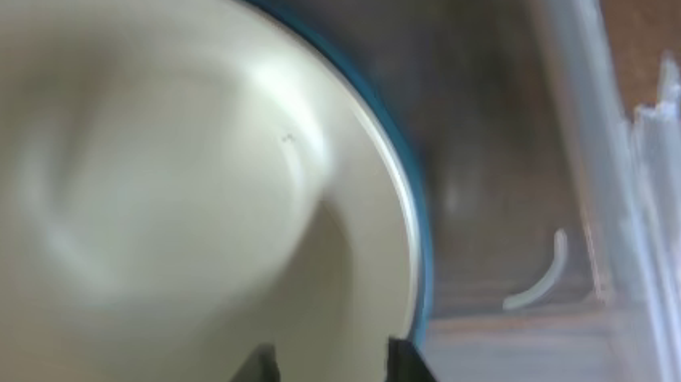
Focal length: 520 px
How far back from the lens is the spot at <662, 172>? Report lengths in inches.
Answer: 7.2in
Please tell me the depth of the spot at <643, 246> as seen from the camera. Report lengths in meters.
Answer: 0.192m
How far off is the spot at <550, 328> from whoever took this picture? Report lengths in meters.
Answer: 0.213m
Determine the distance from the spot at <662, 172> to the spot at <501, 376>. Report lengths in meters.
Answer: 0.105m
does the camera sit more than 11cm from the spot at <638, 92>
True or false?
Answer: true
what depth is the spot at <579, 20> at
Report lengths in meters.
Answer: 0.175m
